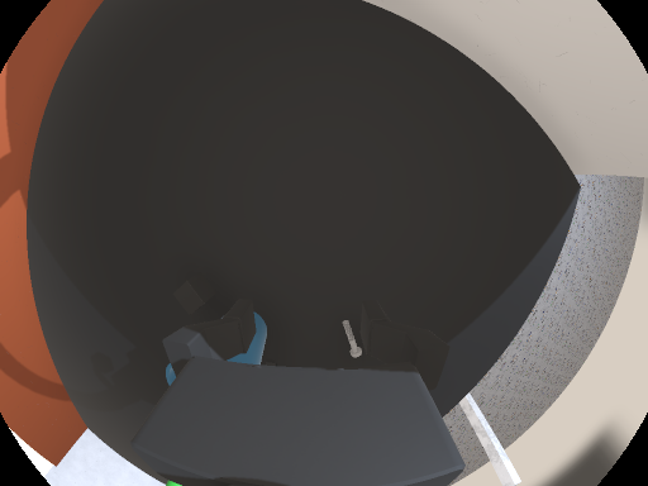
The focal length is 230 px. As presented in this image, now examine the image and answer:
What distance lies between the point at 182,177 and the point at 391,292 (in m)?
0.226

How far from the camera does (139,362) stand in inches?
9.31

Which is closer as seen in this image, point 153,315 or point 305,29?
point 305,29

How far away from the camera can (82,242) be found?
199mm

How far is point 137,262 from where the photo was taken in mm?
201

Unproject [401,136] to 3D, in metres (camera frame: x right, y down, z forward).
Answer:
(0.067, -0.092, 0.173)

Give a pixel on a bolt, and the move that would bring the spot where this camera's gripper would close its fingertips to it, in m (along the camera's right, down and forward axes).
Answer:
(355, 349), offset (0.042, 0.054, 0.058)

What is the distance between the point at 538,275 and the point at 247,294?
1.138 ft

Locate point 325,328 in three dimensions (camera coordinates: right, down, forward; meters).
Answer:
(0.002, 0.083, 0.210)

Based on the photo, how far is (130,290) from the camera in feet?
0.687

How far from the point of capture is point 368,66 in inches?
6.26

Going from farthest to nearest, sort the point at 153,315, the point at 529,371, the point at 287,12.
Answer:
1. the point at 529,371
2. the point at 153,315
3. the point at 287,12

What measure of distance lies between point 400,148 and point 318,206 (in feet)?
0.285

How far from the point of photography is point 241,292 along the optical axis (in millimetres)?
204

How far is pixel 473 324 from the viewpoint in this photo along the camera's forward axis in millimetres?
209

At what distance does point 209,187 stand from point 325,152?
108 millimetres

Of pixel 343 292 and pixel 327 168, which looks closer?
pixel 327 168

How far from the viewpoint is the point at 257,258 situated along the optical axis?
19.7 cm
